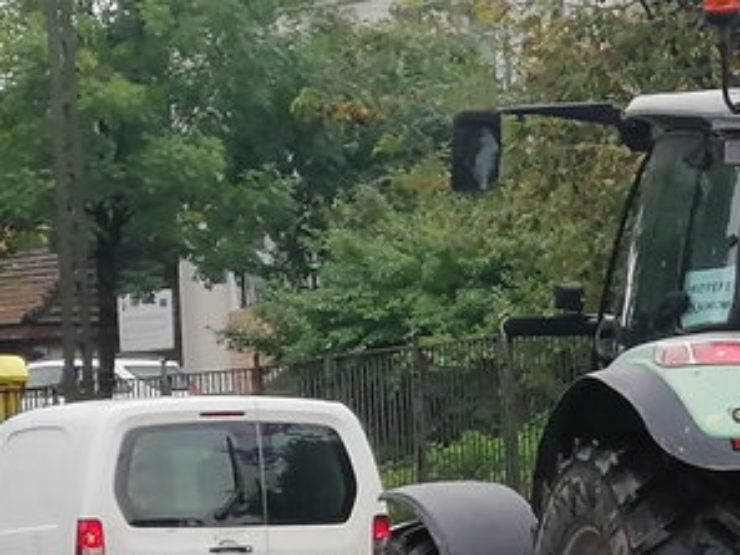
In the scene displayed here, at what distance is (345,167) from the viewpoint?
4274cm

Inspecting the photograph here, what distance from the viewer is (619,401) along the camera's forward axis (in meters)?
11.7

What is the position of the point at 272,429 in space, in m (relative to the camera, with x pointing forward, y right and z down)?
(17.69, -0.49, 0.77)

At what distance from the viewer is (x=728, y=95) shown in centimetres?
1175

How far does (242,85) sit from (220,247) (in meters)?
1.81

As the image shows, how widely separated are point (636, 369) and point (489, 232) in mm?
25189

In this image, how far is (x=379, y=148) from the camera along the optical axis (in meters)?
37.9

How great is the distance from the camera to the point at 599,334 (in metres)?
12.9

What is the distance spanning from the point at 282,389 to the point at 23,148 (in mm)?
8846

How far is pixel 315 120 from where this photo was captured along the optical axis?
40.6m

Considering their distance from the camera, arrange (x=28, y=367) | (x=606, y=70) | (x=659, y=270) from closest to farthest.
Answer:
(x=659, y=270), (x=606, y=70), (x=28, y=367)

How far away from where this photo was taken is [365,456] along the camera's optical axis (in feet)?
58.7

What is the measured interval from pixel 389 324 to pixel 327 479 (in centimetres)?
1943

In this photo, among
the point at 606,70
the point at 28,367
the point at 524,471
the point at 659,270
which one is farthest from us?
the point at 28,367

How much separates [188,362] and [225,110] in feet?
73.8

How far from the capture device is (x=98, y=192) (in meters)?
37.2

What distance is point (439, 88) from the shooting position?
43.6 m

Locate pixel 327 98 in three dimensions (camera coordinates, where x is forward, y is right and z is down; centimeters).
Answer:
(4014, -49, -206)

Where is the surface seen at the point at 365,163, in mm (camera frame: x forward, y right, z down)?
(43357, -61, -1419)

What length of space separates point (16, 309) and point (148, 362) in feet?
34.7

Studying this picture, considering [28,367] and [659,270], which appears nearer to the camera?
[659,270]

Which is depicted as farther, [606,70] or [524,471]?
[606,70]

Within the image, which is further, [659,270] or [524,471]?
[524,471]
